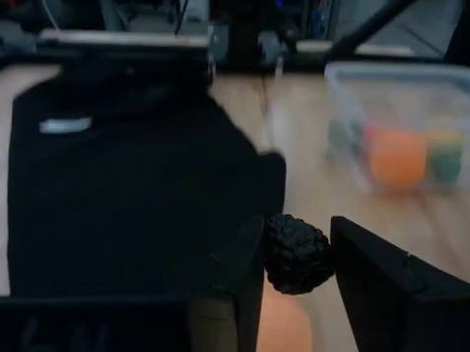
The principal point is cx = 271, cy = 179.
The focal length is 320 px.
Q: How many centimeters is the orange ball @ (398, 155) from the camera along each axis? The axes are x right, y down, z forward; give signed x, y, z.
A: (11.3, -2.0, 27.9)
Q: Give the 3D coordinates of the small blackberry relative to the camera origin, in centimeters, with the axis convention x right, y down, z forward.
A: (0.8, 2.5, 9.5)
